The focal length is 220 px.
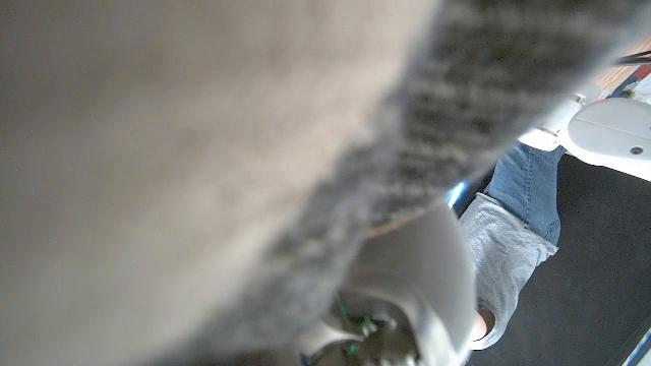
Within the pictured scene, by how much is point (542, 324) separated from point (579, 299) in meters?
0.237

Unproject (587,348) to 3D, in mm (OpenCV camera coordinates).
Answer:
(1502, 833, 1275)

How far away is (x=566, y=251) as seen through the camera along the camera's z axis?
1330 millimetres

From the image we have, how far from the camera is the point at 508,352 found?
147.3 centimetres

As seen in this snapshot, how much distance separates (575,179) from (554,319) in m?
0.781

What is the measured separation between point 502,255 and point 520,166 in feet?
1.228

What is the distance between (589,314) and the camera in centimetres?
127.2

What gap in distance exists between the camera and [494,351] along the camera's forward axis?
1.515 m

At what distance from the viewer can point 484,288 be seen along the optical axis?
1.089 metres

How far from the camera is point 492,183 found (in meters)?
1.089

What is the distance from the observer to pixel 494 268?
105.0 centimetres

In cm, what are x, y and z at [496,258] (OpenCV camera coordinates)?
(80.8, 29.9, 103.7)

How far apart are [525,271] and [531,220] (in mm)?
223

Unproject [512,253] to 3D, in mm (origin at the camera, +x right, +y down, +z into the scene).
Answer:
(840, 265, 992)

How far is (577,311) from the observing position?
1300 millimetres

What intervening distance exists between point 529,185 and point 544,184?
5.3 cm

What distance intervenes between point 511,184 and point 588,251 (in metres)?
0.812

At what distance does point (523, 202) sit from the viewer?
95.2 centimetres
